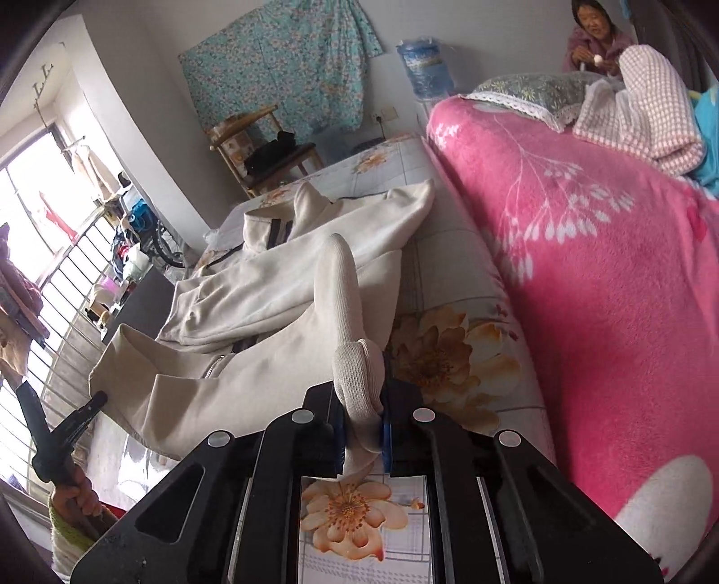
The camera sees pixel (x=289, y=480) at a depth of 2.0 in.
Judging by eye, the sheet at pixel (x=441, y=279) is 9.7 in from the camera.
From the lens, the pillow at pixel (x=530, y=90) is about 13.6 in away.
From the lens, pixel (x=160, y=159) is about 46.0 in away.
Seen from the camera, pixel (x=214, y=347) lies further off than pixel (x=510, y=334) by about 4.8 in.
Pixel (x=337, y=152) lies at roughly 67.4 in from the camera.
In camera coordinates, pixel (x=310, y=220) has a depth of 16.4 in.
The segment joining pixel (x=289, y=480) and the pillow at pixel (x=530, y=90) has a length of 24.3 in.
